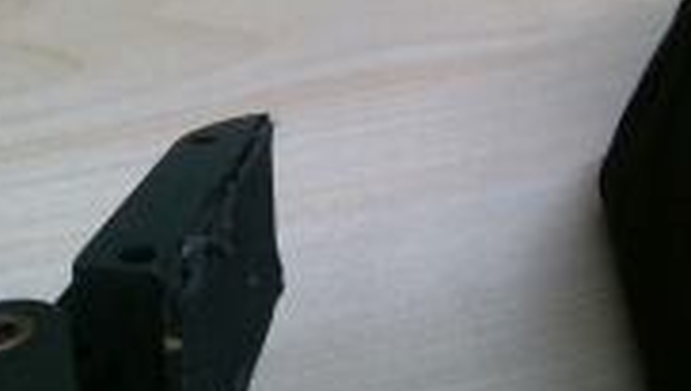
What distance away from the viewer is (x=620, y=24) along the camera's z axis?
0.220 metres

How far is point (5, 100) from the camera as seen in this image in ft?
0.621

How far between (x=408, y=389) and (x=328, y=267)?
0.098 ft

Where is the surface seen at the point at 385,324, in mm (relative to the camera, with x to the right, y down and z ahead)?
(9, 26, 169)

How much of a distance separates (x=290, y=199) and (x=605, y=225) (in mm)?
72

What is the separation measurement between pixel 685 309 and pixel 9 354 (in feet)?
0.378

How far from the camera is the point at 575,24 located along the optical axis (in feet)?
0.714

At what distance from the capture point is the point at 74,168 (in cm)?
18.2

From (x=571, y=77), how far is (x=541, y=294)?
0.063m

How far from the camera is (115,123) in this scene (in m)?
0.189

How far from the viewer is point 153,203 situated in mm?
83

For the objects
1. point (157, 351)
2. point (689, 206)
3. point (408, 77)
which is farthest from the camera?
point (408, 77)

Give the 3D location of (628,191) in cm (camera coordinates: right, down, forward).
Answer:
(6.0, -0.1, 16.9)

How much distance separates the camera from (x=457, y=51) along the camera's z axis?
209 millimetres

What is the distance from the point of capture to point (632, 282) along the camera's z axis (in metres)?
0.166

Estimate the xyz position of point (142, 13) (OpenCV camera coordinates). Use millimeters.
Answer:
(-49, -45, 206)

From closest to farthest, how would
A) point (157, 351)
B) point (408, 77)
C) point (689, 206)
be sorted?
point (157, 351), point (689, 206), point (408, 77)

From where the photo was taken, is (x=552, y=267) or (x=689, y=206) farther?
(x=552, y=267)

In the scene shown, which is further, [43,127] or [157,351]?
[43,127]

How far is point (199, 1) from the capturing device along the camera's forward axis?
209mm

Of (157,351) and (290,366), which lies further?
(290,366)
